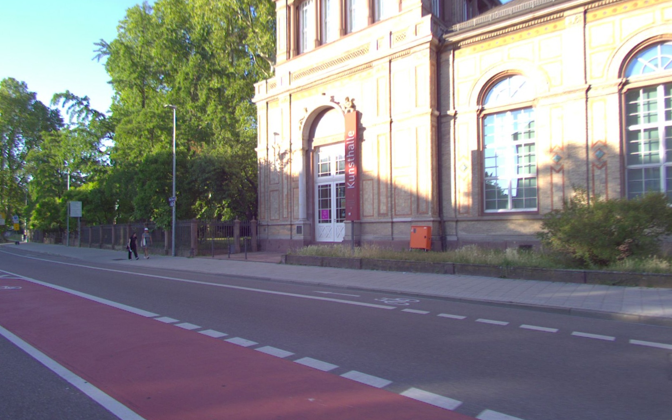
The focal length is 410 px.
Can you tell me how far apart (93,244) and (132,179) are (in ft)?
47.3

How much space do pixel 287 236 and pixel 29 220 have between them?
58.7 m

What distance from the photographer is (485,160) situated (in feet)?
60.1

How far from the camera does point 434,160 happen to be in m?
18.7

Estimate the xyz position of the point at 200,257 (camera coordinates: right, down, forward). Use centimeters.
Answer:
(-743, 251, 2173)

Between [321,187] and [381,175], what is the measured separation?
4.23m

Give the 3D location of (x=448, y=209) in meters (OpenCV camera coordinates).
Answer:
(5.02, -0.02, 18.64)

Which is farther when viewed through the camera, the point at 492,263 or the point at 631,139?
the point at 631,139

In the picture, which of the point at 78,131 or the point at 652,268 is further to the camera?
the point at 78,131

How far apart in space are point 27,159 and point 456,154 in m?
81.8

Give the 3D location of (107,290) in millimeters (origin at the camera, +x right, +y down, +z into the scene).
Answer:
(-6260, 2134, 10727)

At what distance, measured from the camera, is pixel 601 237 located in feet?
36.0

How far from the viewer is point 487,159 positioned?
1805cm

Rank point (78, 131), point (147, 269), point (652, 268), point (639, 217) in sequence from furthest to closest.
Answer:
point (78, 131), point (147, 269), point (639, 217), point (652, 268)

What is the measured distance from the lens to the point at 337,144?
22171 mm

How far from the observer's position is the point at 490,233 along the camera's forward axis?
57.8 ft

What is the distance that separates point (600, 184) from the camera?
51.0 ft

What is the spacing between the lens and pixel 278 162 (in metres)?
24.9

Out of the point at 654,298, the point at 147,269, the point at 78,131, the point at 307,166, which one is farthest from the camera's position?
the point at 78,131

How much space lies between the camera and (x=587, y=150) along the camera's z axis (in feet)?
51.8

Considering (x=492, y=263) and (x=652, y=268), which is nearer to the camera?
(x=652, y=268)

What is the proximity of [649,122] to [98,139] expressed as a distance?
36.2 meters

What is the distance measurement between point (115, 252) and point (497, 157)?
2851 centimetres
